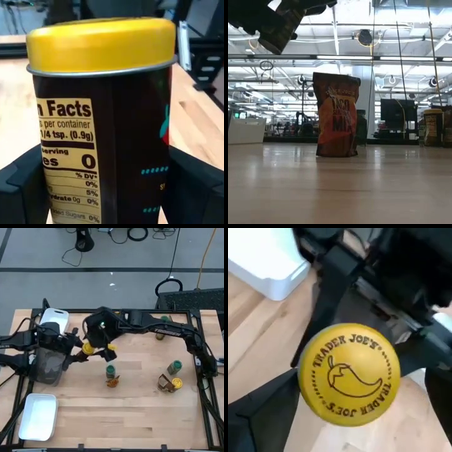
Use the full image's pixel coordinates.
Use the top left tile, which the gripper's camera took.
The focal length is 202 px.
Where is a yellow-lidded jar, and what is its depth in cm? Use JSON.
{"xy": [104, 118], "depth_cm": 6.3}
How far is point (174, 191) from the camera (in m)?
0.077
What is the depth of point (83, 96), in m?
0.062
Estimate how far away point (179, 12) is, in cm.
60.1
